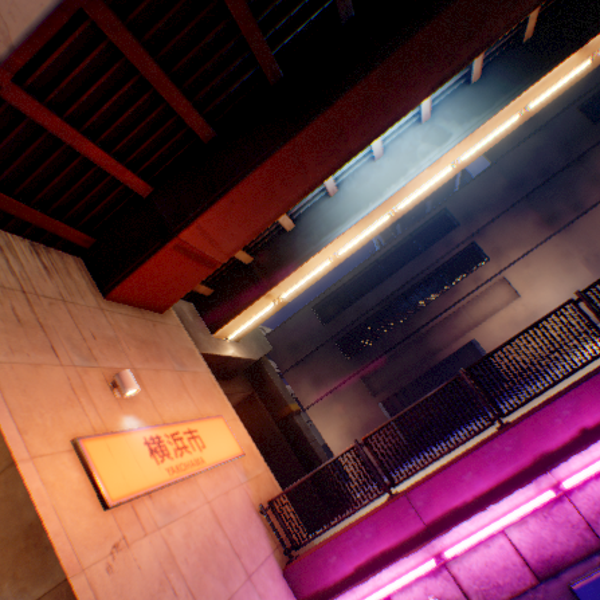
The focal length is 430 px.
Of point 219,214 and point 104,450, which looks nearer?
point 104,450

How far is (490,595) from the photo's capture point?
6.89 m

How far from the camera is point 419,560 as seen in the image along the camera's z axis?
7.17 metres

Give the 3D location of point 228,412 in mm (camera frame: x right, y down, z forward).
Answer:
(-1820, 2928, 10803)

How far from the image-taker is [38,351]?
263 inches

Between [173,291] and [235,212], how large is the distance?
2.71 meters

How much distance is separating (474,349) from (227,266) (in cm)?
2048

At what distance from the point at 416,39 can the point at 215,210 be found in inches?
196

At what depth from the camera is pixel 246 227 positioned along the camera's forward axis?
10.4 metres

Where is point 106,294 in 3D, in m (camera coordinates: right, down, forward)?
(-4.20, -0.07, 9.48)

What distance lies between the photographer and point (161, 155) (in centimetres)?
947

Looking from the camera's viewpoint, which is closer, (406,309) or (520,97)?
(520,97)

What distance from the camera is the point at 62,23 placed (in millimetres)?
6441

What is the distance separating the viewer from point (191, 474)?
759 cm

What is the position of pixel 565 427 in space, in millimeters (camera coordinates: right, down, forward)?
(4576, 2212, 7131)

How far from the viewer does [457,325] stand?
27790 millimetres

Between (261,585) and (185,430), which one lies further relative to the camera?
(185,430)

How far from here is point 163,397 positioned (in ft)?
28.6

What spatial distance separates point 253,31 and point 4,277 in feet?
19.6

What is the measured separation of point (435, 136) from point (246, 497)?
11635 millimetres

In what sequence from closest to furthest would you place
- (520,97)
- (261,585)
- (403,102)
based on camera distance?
(261,585) < (403,102) < (520,97)

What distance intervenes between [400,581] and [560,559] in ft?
8.82

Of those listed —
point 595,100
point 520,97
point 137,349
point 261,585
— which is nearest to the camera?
point 261,585
